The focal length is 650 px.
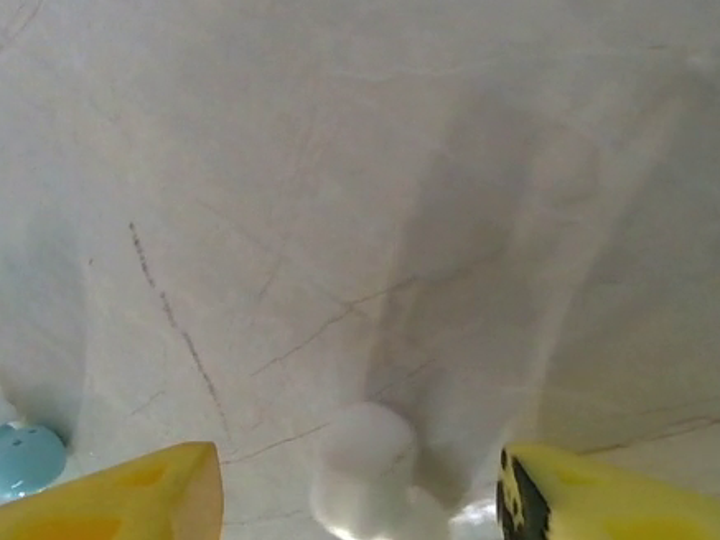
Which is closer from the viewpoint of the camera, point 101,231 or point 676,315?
point 676,315

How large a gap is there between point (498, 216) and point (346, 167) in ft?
0.077

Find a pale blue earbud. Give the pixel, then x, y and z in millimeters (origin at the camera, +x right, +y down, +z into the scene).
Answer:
[18, 460], at (-74, 41, 140)

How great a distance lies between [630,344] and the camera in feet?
0.279

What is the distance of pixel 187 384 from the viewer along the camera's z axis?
4.91 inches

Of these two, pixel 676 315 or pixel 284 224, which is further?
pixel 284 224

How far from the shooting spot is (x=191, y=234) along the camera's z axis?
0.112 meters

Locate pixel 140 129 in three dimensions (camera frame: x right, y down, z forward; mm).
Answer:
(-38, -25, 110)

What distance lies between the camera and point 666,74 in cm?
7.3

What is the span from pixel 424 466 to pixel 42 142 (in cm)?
9.3

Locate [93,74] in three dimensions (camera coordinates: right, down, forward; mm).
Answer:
(-47, -35, 111)

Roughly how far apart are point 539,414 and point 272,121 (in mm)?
59

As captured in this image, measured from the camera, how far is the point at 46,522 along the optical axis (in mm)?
71

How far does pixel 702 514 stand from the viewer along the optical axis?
2.78 inches

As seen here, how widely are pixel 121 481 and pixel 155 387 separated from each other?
0.052 metres

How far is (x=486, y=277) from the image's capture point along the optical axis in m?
0.091

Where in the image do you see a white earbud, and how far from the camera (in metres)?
(381, 498), 0.111 metres

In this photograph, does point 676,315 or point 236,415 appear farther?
point 236,415

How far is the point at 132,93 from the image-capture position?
109 millimetres
